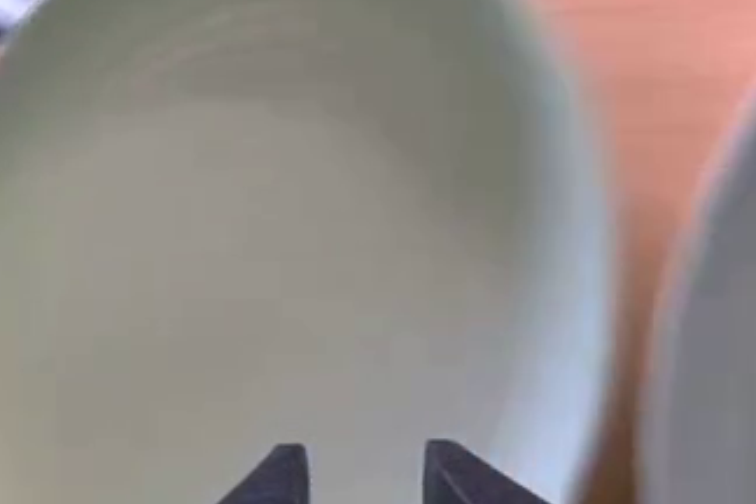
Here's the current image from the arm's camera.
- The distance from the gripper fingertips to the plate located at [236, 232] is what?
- ~10.3cm
